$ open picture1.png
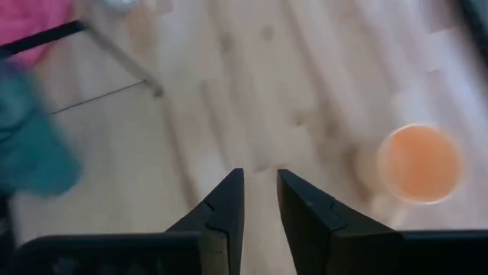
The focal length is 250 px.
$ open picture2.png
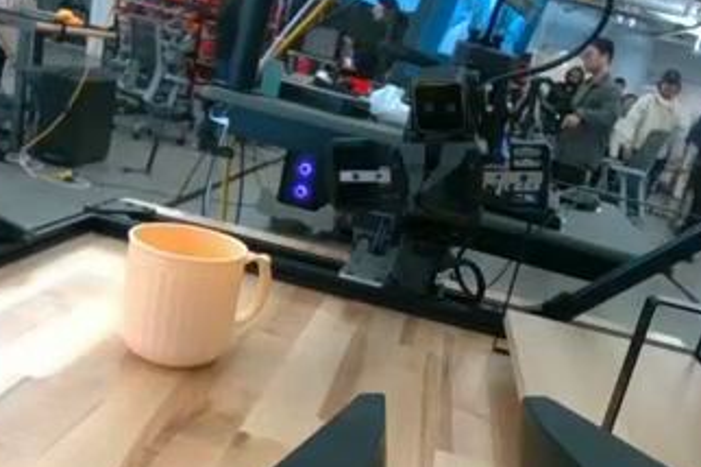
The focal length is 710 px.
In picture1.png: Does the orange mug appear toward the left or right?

right

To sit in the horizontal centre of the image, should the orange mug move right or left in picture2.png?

right

